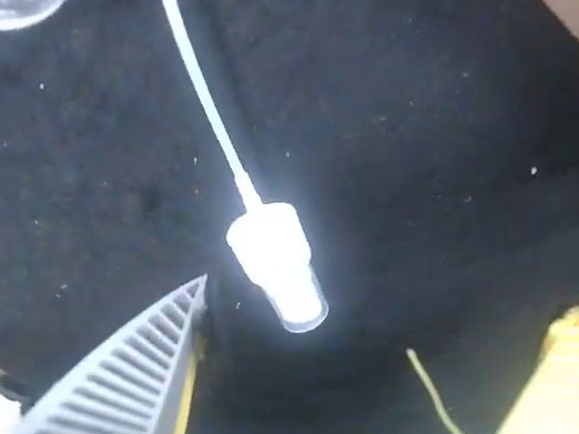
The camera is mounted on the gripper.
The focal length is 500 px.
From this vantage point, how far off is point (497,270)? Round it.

Looks like 0.19m.

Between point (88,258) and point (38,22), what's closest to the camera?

Closer: point (38,22)

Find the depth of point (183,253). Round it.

Close to 0.18m.

